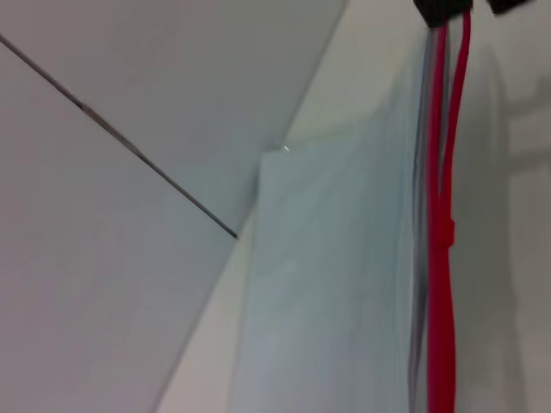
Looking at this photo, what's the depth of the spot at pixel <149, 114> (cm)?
36.0 centimetres
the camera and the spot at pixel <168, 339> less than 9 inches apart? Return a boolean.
false
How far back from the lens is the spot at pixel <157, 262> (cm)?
37.8 centimetres
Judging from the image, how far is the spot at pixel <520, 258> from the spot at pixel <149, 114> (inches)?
9.7 inches
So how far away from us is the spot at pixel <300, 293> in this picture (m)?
0.362 metres
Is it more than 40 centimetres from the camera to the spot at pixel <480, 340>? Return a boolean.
false
